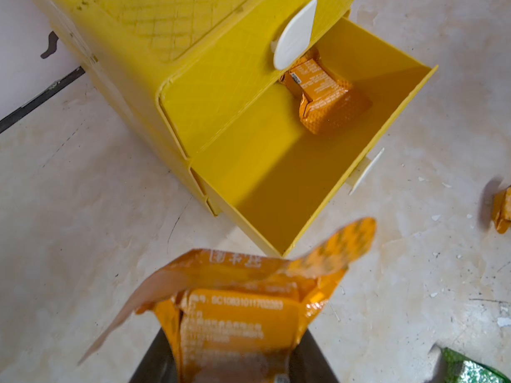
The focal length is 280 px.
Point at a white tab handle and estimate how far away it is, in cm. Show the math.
Pixel: (294, 34)
Opposite edges: (273, 64), (314, 15)
Apparent size = √((314 - 273)² + (64 - 15)²) = 64 px
True size ≈ 3.9 cm
Distance from the camera = focal length × true size / apparent size = 280 × 3.9 / 64 = 17.1 cm
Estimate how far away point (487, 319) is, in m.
0.273
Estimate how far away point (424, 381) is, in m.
0.259
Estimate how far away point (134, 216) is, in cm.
33.5
